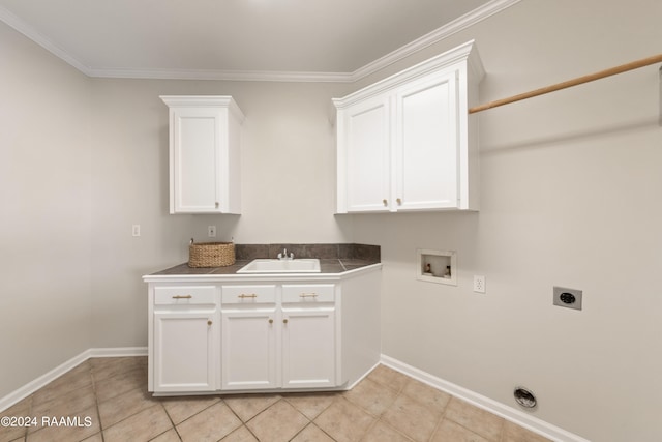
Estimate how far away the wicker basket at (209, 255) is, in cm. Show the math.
Opposite edges: (188, 255), (235, 254)
Real size ≈ 38.2 cm
Size in the image = √((235 − 188)² + (255 − 254)²) = 47 px
Focal length ≈ 230 px
Depth = focal length × real size ÷ size in the image = 230 × 38.2 ÷ 47 = 186.9 cm
